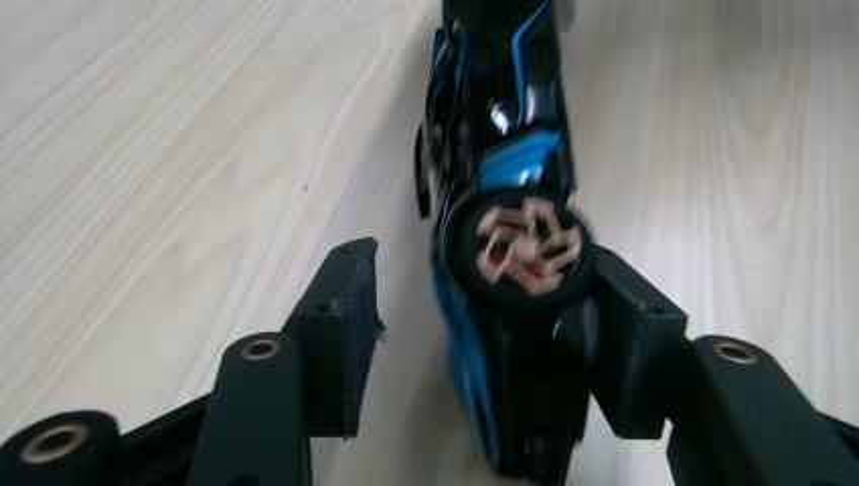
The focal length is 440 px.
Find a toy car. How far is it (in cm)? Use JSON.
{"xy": [513, 250], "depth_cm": 7.2}
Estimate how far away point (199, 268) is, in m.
0.150
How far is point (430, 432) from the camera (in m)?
0.118
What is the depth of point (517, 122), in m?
0.081
